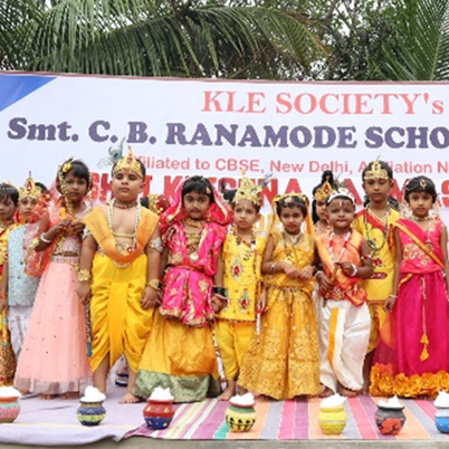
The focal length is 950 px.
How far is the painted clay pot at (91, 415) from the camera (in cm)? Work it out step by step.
Opposite edges: (76, 413), (106, 413)
Actual size ≈ 15.0 cm
Size in the image = 106 − 76 = 30 px
Depth = focal length × actual size ÷ size in the image = 950 × 15.0 ÷ 30 = 475.0 cm
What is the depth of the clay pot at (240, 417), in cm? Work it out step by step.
Opposite edges: (225, 419), (256, 419)
Actual size ≈ 15.2 cm
Size in the image = 256 − 225 = 31 px
Depth = focal length × actual size ÷ size in the image = 950 × 15.2 ÷ 31 = 465.8 cm
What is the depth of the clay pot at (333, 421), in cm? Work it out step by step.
Opposite edges: (317, 420), (347, 420)
Actual size ≈ 14.5 cm
Size in the image = 347 − 317 = 30 px
Depth = focal length × actual size ÷ size in the image = 950 × 14.5 ÷ 30 = 459.2 cm
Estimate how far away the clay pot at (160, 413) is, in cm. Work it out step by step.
Opposite edges: (142, 414), (174, 414)
Actual size ≈ 15.8 cm
Size in the image = 174 − 142 = 32 px
Depth = focal length × actual size ÷ size in the image = 950 × 15.8 ÷ 32 = 469.1 cm
